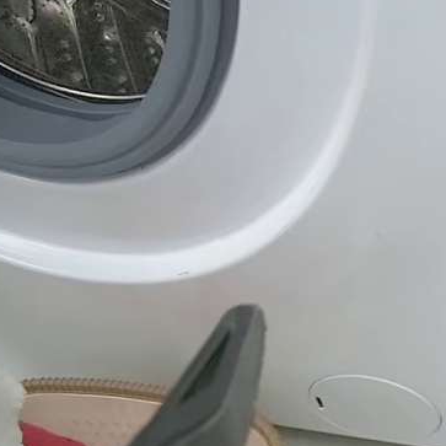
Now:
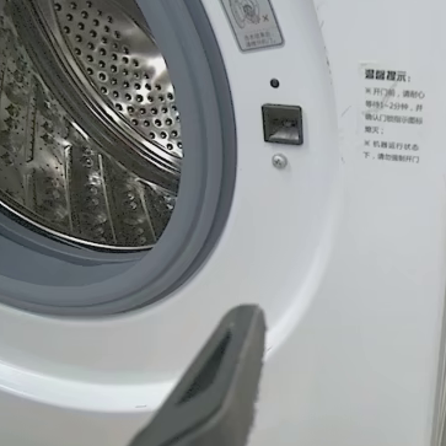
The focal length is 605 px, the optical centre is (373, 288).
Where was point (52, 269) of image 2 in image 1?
[58, 127]
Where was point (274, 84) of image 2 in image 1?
out of view
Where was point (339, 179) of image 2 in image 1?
out of view
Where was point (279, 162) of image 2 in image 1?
out of view
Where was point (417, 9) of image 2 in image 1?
out of view
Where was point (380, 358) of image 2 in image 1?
out of view
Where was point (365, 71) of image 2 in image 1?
out of view
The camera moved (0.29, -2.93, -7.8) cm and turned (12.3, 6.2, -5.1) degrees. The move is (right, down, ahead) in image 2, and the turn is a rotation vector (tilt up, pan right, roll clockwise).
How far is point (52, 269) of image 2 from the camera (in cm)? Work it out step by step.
Same point in image 1: (58, 127)
Lens distortion: small
With the camera's turn undone = (58, 127) rotated by (-12.3, -6.2, 5.1) degrees = (-5, 224)
Shift in x = -5 - 52 = -57 px
Pixels from centre = -5 - 373 = -378 px
Depth = (focal length * move right - pixels from centre * move ahead) / shift = (605 * 0.29 - (-378) * (-7.8)) / (-57) = (175.45 - 2948.4) / (-57) = -2772.95 / (-57) = 48.6 cm
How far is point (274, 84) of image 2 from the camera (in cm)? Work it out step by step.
Same point in image 1: out of view, so can't triangulate
Depth: about 32.6 cm
